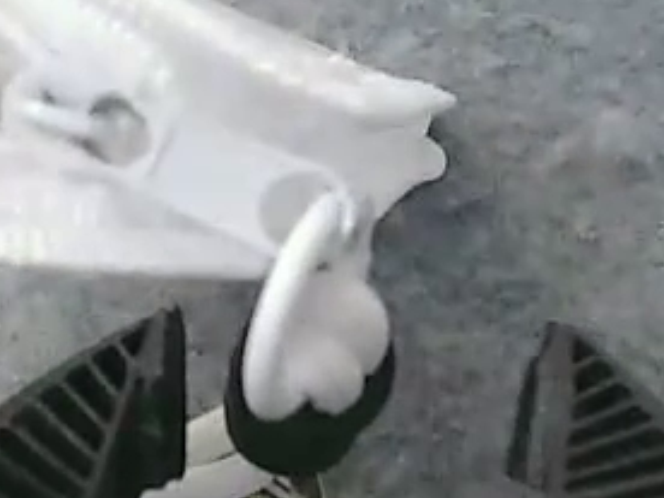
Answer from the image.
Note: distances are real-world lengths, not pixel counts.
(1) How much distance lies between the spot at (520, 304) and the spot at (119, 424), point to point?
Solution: 14 centimetres.
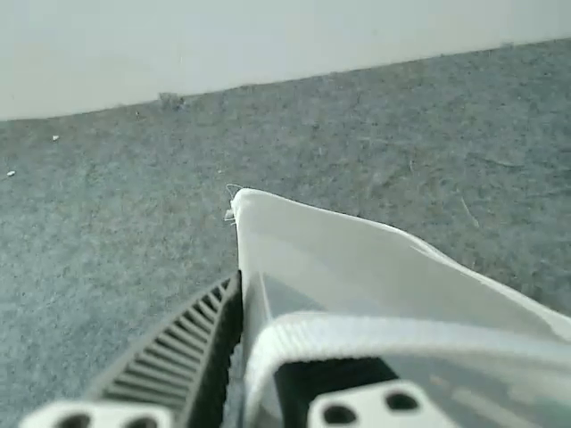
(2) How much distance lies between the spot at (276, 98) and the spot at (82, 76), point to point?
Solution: 26 centimetres.
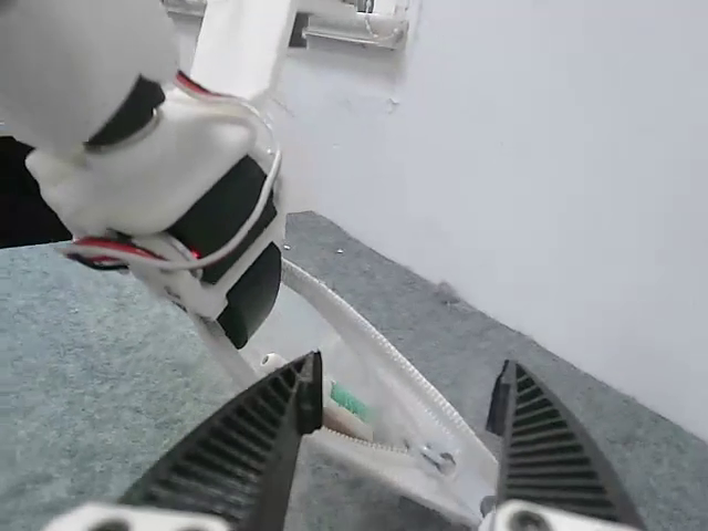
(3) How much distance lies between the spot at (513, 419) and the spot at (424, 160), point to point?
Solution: 48 centimetres.
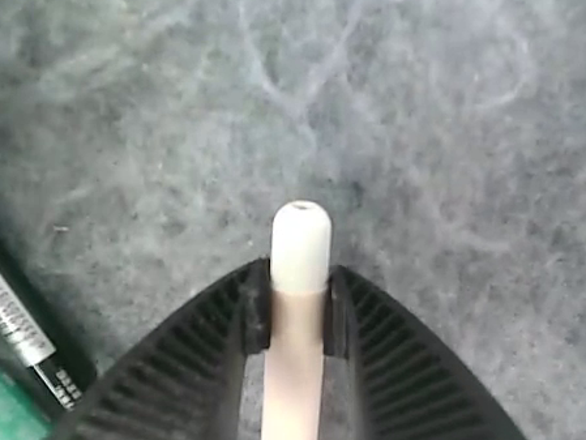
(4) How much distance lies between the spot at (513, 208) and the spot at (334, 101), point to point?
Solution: 5 centimetres.
